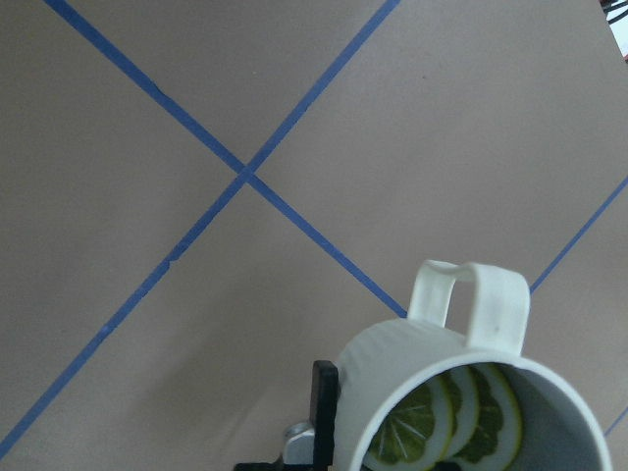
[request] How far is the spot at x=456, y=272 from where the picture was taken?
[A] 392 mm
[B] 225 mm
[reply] B
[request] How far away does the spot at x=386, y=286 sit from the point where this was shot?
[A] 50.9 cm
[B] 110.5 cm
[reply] A
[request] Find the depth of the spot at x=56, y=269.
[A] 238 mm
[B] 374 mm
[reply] B
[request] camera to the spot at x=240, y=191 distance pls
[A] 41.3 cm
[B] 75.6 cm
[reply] A
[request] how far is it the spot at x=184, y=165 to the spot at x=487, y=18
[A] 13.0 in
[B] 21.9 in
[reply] A
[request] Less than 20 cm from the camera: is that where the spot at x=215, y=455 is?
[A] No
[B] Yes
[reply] A
